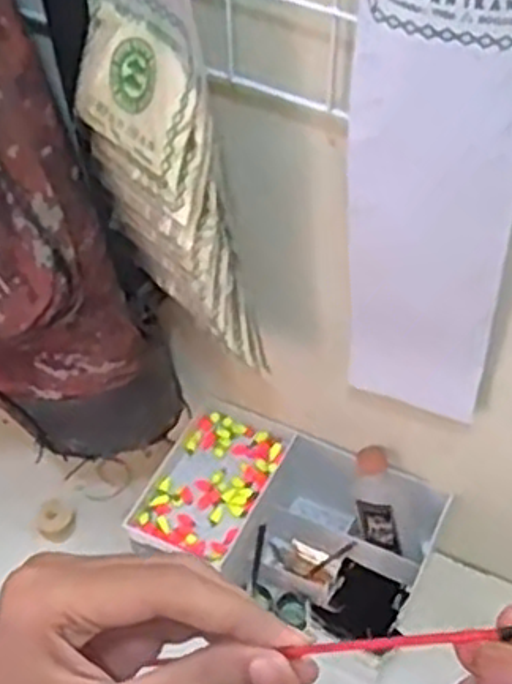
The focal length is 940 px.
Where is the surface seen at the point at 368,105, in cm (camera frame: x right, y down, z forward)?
(5.8, -11.8, 48.9)

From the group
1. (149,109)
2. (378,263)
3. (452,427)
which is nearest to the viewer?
(149,109)

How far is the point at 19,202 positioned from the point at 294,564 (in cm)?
40.4

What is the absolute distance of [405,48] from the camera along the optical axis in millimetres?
452

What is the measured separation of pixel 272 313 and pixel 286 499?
0.22 m

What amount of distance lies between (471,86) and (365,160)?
3.22 inches

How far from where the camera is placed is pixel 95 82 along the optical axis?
0.55 m

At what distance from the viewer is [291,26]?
0.52 m

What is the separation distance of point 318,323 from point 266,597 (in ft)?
0.84

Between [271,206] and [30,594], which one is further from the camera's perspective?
[271,206]

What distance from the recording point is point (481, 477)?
70.8 centimetres

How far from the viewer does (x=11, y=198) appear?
22.24 inches

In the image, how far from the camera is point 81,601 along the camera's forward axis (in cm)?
28.6

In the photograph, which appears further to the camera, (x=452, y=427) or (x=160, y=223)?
(x=452, y=427)

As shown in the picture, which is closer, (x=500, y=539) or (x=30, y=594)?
(x=30, y=594)

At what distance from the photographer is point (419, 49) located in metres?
0.45

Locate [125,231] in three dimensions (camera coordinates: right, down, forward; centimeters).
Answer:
(-8.6, -7.2, 64.1)

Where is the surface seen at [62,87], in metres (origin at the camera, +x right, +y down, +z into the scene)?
(-0.113, -0.148, 0.579)

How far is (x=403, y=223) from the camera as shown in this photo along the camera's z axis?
548 mm

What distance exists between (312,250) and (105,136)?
0.499ft

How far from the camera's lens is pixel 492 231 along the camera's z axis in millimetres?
514

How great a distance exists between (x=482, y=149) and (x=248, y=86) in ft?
0.47

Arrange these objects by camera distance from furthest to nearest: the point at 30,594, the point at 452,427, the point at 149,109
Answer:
the point at 452,427, the point at 149,109, the point at 30,594
